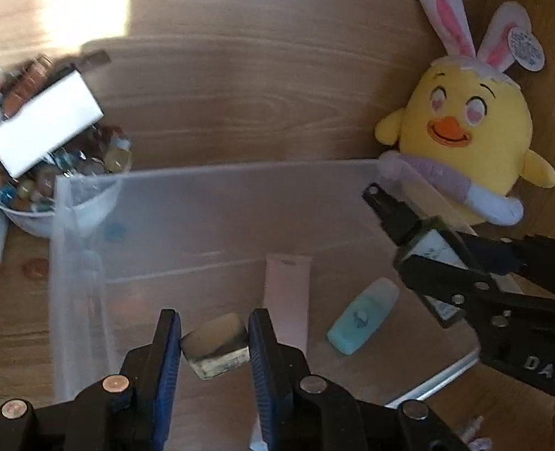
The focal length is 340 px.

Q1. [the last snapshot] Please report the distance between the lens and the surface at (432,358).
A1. 0.215m

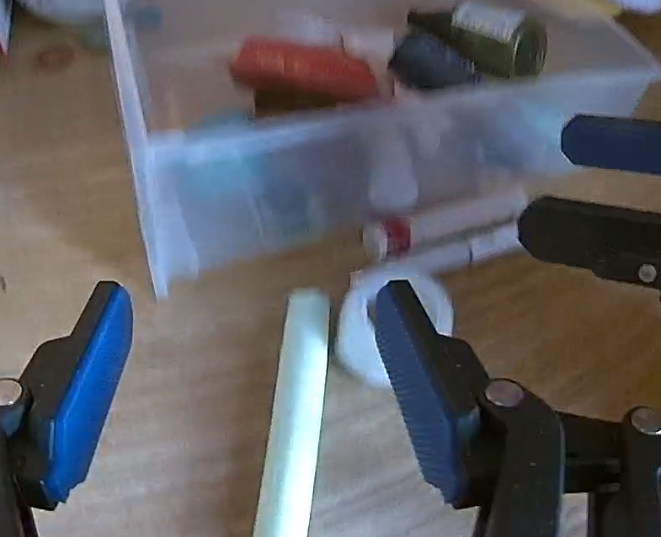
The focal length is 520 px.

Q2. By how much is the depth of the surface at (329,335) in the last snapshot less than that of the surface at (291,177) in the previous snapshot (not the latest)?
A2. 0.031m

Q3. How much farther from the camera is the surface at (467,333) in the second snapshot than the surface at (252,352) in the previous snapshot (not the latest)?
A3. 0.098m

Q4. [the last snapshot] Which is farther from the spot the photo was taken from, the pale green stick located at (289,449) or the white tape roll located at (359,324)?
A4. The white tape roll

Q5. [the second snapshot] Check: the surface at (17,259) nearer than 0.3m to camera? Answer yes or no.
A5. Yes

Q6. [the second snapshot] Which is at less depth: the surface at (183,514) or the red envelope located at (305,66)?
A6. The surface at (183,514)

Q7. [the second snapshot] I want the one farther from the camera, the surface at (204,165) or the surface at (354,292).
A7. The surface at (354,292)

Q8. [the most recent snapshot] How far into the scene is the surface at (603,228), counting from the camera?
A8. 0.121m

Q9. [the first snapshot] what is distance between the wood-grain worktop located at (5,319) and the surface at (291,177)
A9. 0.210m

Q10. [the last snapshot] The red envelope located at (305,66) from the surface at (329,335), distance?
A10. 0.101m

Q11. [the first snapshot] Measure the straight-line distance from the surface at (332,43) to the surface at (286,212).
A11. 0.179m

